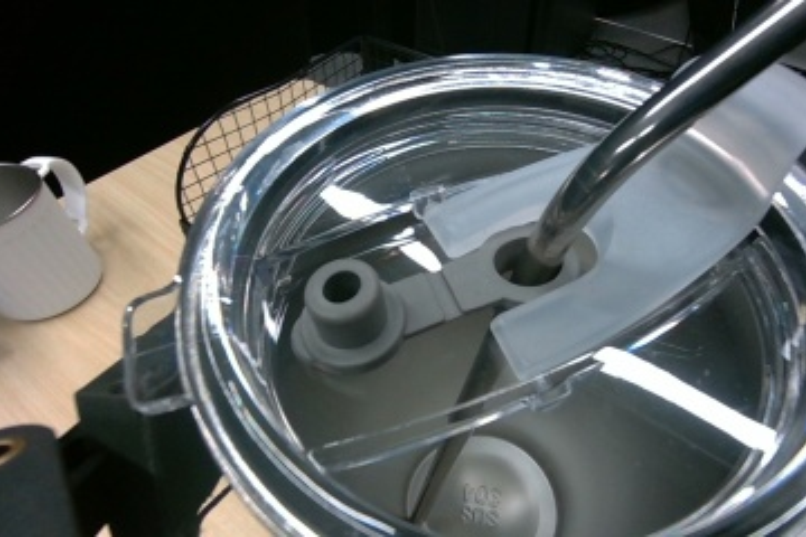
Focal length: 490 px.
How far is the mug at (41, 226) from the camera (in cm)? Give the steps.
Real size ≈ 13.1 cm
Endpoints: (41, 157), (41, 316)
Size in the image = 316 - 157 = 159 px
Distance from the camera = focal length * real size / size in the image = 490 * 13.1 / 159 = 40.4 cm
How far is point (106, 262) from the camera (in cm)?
44.5
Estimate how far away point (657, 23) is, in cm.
211.6
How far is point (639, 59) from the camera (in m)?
2.131
